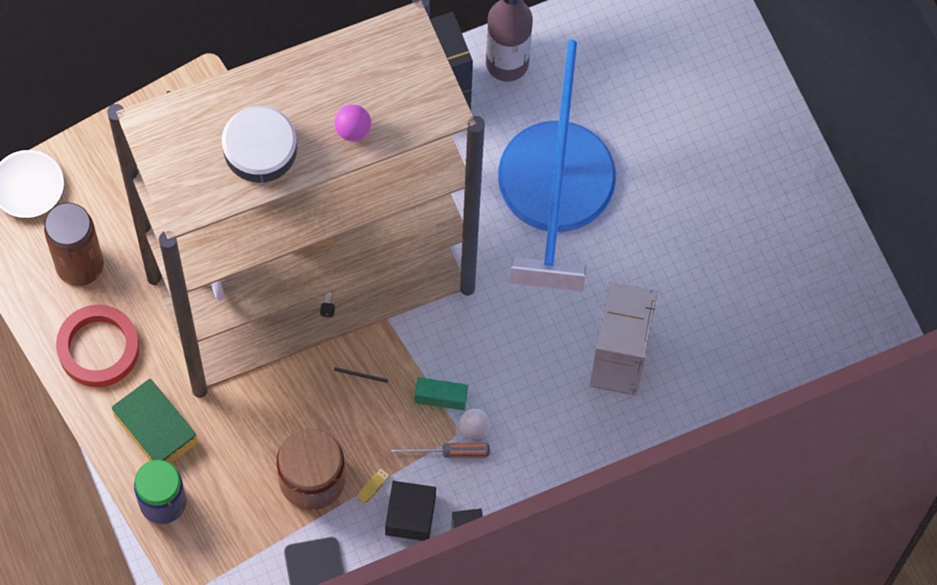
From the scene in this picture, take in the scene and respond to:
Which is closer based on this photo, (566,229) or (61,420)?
(566,229)

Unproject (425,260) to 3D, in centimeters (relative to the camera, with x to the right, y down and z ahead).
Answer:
(-5.7, -4.3, 404.1)

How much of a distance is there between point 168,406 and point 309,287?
0.267 m

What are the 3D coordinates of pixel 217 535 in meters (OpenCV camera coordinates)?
(-0.325, 0.315, 3.914)

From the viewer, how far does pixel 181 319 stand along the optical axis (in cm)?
368.5

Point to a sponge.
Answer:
(154,423)

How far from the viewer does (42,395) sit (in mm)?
4912

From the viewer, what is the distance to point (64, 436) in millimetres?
4889

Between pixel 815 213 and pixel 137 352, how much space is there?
930 mm

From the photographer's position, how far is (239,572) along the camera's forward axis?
3.898m

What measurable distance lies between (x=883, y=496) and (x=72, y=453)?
4.684ft

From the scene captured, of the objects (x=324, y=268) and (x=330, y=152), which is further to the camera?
(x=324, y=268)

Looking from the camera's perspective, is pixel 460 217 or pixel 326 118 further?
pixel 460 217

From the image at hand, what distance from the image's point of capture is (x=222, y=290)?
376.0cm

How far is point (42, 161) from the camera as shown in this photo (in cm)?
406.8

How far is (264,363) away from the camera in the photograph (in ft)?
13.082

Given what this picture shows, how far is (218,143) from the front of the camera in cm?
349.3

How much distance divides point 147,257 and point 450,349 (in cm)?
41.9
